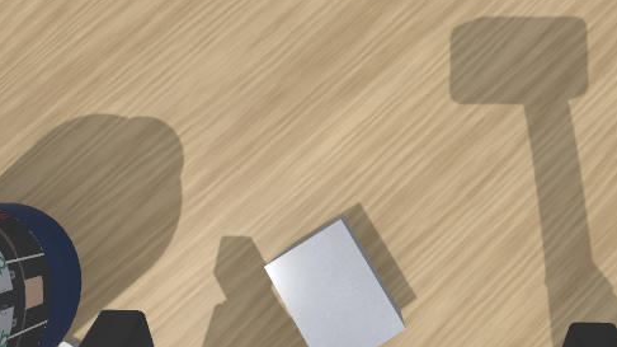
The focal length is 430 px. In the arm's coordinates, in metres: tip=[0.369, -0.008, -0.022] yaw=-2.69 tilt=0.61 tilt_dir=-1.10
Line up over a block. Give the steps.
Block: pixel (335, 296)
Spot straight below the gripper: (356, 306)
Error right in the image ≈ -0.007 m
Error up in the image ≈ 0.002 m
Image right, in the arm's axes = (cos(yaw), sin(yaw)) = (cos(-2.69), sin(-2.69)) = (-0.900, -0.436)
Image up, in the arm's axes = (-sin(yaw), cos(yaw)) = (0.436, -0.900)
Move = error right * image right + error up * image up = -0.007 * (-0.900, -0.436) + 0.002 * (0.436, -0.900) = (0.007, 0.001) m
Target = tip + move = (0.369, -0.008) + (0.007, 0.001) = (0.376, -0.007) m
Length of the move = sqrt(0.007^2 + 0.001^2) = 0.007 m
Lined up before moving (within 0.02 m)? 0.007 < 0.02, so yes
